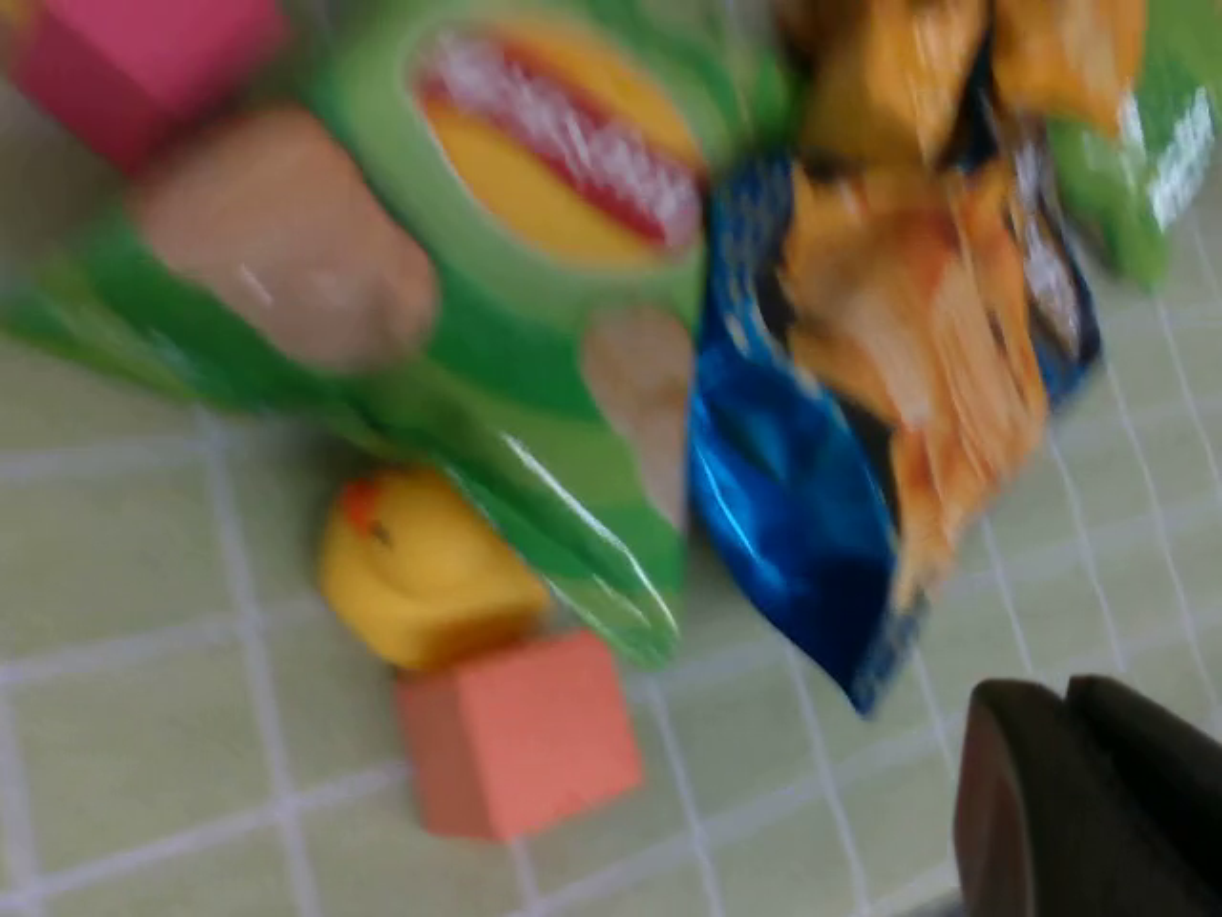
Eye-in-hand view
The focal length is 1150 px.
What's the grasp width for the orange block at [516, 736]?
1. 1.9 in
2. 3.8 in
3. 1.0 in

1

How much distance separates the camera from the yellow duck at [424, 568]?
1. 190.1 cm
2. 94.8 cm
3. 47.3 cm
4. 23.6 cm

4

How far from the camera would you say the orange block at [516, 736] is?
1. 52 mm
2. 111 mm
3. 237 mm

3

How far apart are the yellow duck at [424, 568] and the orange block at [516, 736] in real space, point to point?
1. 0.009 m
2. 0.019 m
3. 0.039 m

3

